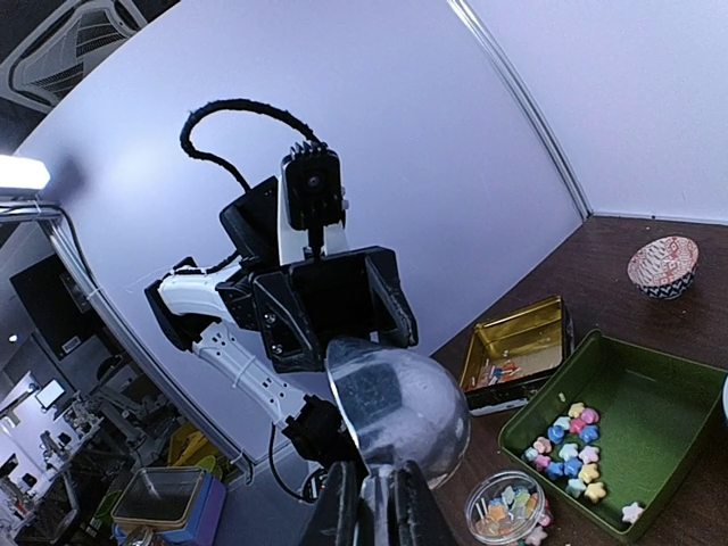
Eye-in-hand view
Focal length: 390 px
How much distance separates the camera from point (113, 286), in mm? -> 679 mm.
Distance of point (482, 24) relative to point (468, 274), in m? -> 0.585 m.
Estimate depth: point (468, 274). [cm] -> 82.8 cm.
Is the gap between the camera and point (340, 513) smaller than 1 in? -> No.
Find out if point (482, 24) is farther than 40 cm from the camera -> Yes.
